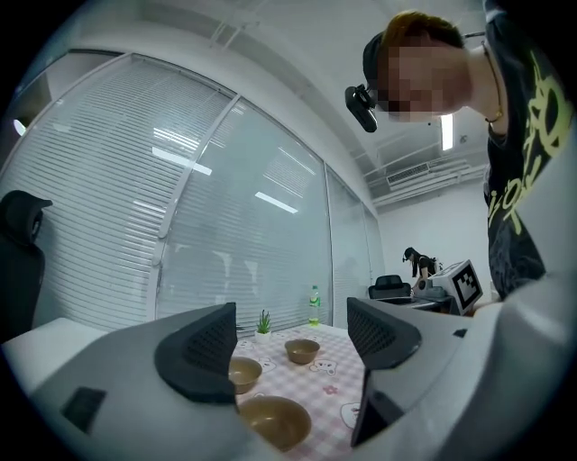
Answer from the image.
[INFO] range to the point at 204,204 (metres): 0.530
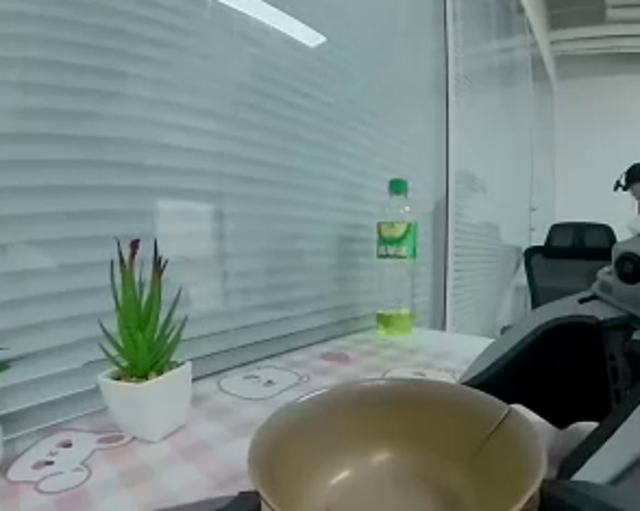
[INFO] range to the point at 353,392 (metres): 0.158
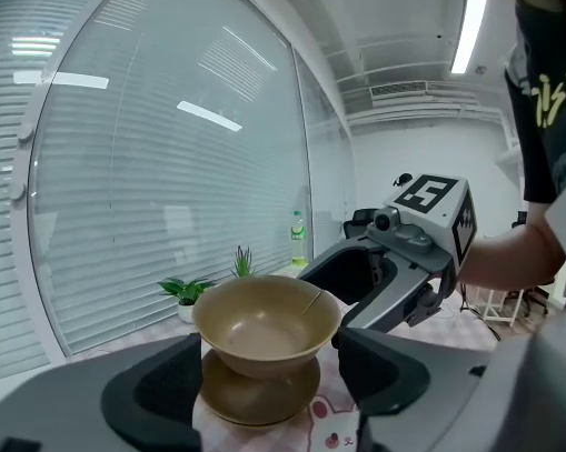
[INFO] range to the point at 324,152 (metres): 1.311
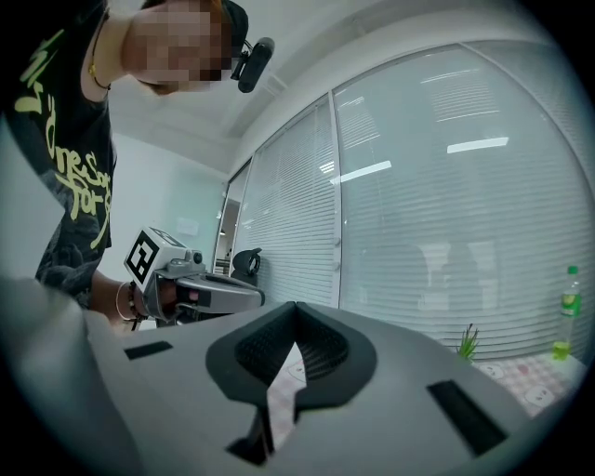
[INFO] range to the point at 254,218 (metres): 1.116
